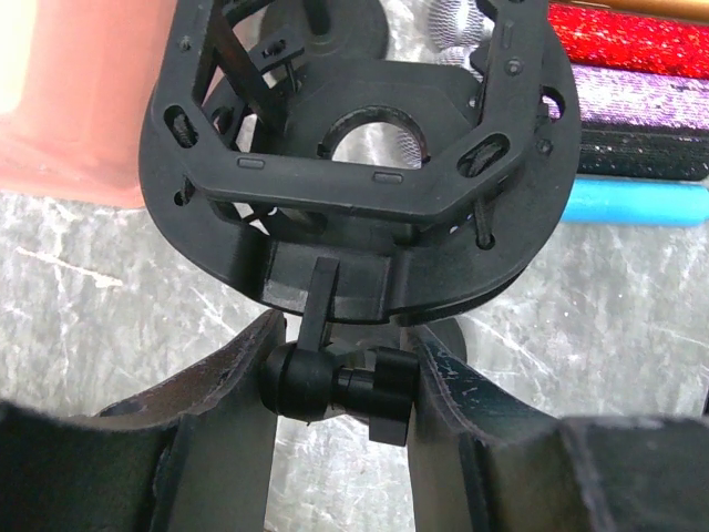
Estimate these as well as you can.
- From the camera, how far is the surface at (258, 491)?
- 10.5cm
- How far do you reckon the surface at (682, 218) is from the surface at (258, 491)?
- 37.0cm
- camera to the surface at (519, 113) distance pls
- 10.5cm
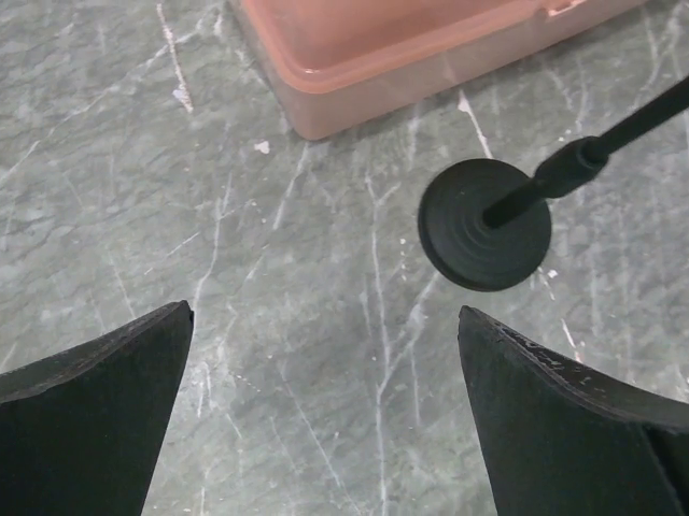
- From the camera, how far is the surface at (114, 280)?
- 34.7cm
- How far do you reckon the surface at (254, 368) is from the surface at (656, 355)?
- 32.5cm
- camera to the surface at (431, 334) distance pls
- 36.3cm
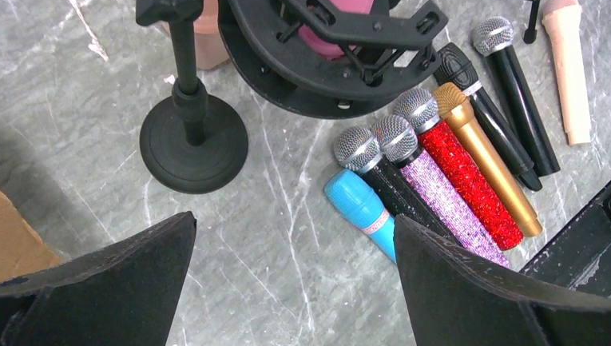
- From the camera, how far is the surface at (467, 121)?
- 43.3cm
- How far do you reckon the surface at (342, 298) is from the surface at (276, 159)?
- 17.5cm
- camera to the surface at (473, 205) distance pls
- 42.6cm
